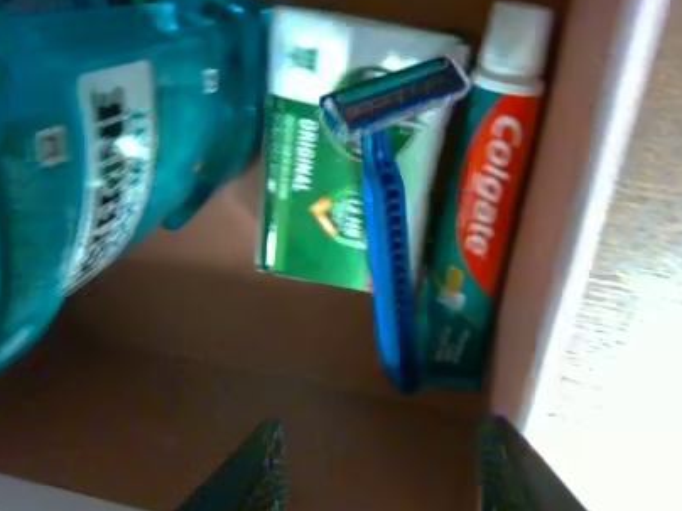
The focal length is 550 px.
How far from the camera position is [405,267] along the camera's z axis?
180 millimetres

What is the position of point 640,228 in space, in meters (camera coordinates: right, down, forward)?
(0.104, -0.009, 0.184)

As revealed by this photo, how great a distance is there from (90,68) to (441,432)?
7.28 inches

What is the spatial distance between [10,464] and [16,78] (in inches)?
6.59

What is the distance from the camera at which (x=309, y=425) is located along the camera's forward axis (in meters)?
0.229

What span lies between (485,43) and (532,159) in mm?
39

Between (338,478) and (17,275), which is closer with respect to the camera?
(17,275)

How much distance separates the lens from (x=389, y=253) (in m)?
0.174

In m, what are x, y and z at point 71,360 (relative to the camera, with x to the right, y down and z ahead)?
(-0.122, 0.047, 0.254)

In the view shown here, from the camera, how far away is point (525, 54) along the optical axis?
149 mm

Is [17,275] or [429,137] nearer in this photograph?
[17,275]

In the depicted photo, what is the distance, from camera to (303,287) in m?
0.225

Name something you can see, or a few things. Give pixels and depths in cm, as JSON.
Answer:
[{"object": "mouthwash bottle", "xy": [19, 166], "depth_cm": 8.9}, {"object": "green packet", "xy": [314, 166], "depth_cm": 17.0}, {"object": "razor", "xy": [390, 235], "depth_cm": 17.2}]

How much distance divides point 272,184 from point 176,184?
0.120ft

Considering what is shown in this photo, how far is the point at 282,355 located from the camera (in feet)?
0.796

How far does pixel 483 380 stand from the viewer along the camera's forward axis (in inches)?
8.61

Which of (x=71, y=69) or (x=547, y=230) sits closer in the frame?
(x=71, y=69)

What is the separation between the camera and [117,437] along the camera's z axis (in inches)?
8.55
